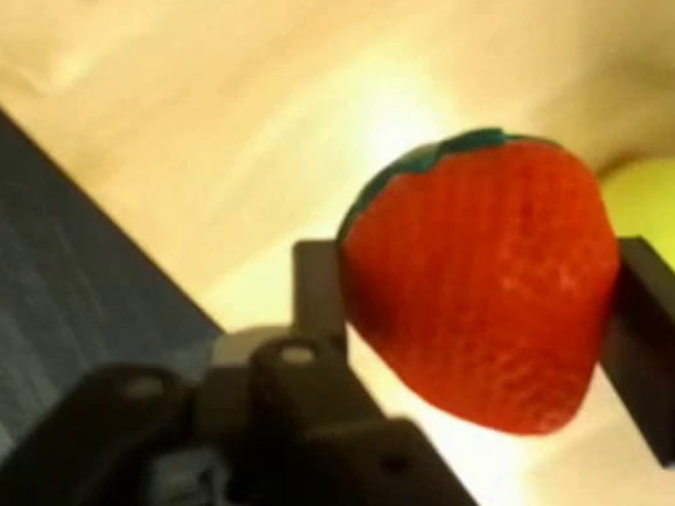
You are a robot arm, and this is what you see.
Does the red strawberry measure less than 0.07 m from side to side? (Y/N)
Y.

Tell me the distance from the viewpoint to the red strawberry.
The depth is 0.148 m.

